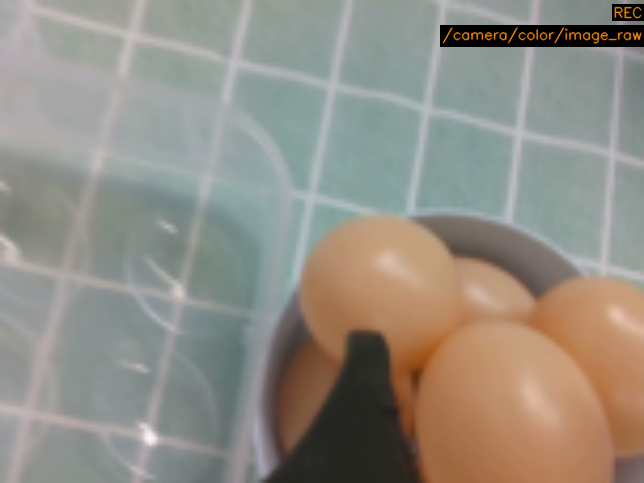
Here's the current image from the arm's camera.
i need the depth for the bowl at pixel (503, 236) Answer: It's roughly 196 mm from the lens.
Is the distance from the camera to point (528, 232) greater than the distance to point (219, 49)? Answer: nope
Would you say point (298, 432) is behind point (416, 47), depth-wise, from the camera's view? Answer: nope
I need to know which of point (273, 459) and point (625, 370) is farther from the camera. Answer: It would be point (273, 459).
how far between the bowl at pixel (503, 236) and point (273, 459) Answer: It's about 99 mm.
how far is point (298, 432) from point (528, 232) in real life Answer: ~94 mm
